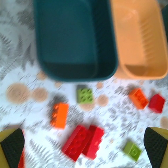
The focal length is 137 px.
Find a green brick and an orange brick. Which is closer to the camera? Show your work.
Green brick: at (84, 95), depth ≈ 29.3 cm
Orange brick: at (59, 115), depth ≈ 25.3 cm
Comparison: 25.3 < 29.3
Answer: orange brick
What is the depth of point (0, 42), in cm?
26.3
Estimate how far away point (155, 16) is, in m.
0.38
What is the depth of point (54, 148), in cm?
26.9
